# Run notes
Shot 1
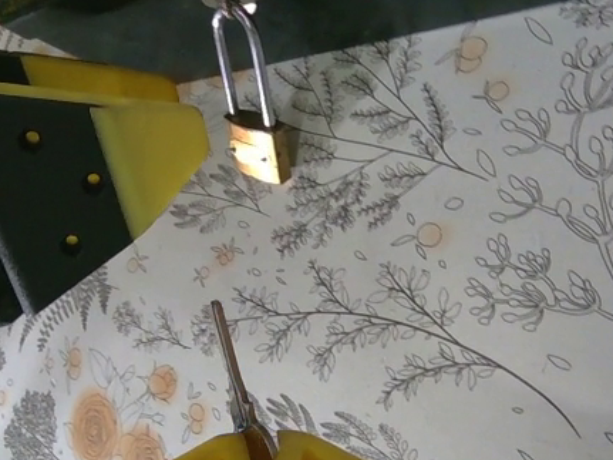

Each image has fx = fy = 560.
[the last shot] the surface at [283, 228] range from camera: 240 millimetres
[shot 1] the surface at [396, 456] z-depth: 195 millimetres
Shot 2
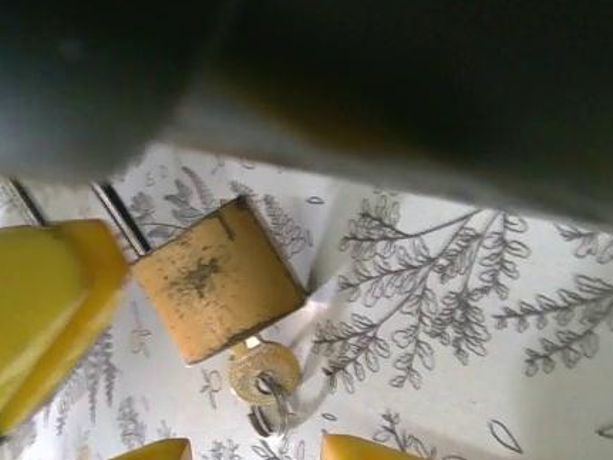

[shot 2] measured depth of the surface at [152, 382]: 171 millimetres
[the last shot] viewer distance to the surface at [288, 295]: 112 millimetres
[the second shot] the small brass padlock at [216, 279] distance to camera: 110 millimetres
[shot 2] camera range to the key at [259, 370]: 123 millimetres
